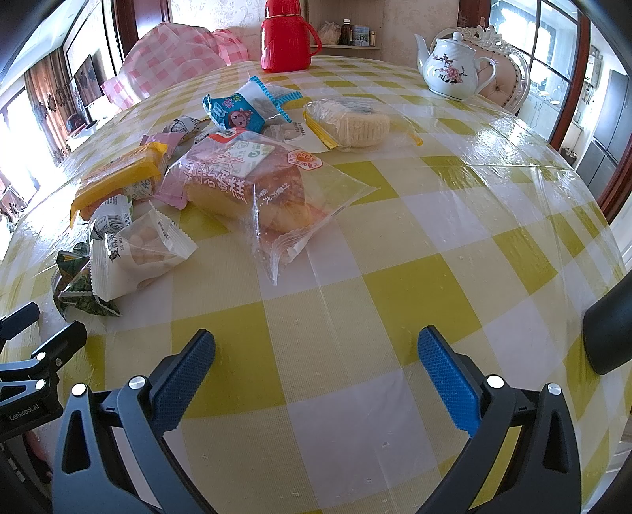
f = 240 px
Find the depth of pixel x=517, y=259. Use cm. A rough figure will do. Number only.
14
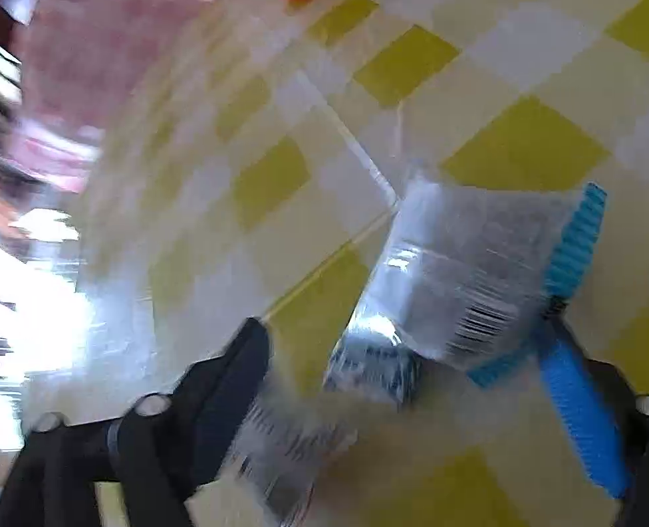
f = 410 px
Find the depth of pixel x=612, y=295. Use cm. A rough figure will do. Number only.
12
